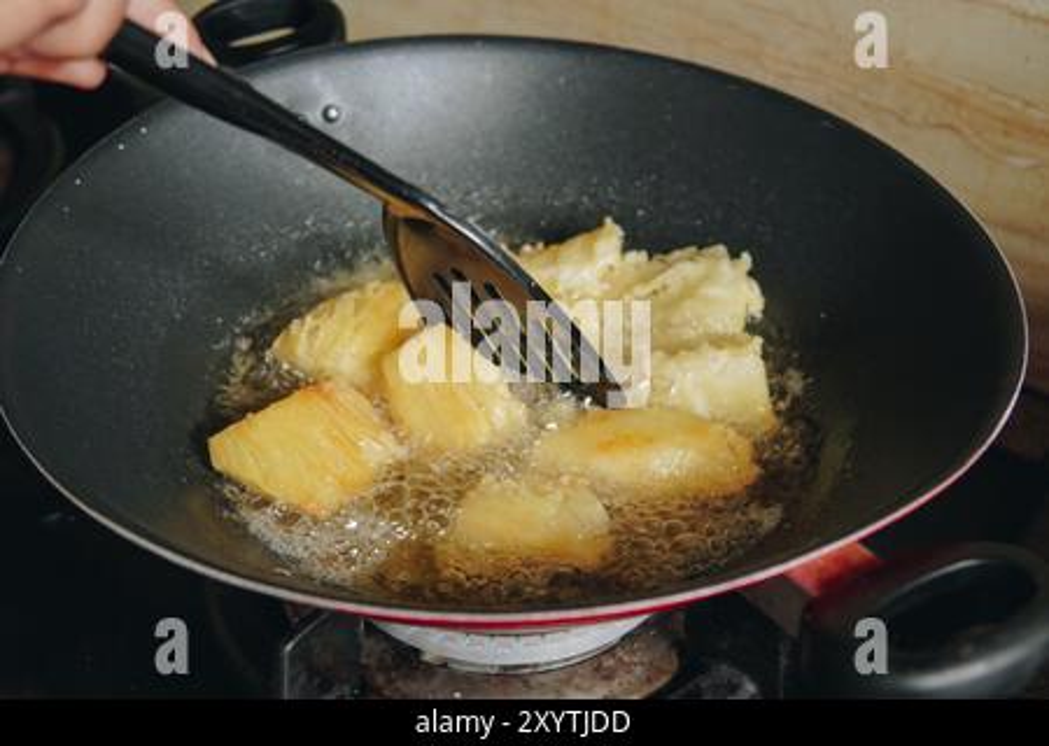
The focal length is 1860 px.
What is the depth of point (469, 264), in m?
0.610
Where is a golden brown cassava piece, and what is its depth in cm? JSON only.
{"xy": [649, 453], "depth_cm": 59.7}
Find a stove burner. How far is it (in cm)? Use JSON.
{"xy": [562, 681], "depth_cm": 58.4}
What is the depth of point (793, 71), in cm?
70.2
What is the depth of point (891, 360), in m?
0.609
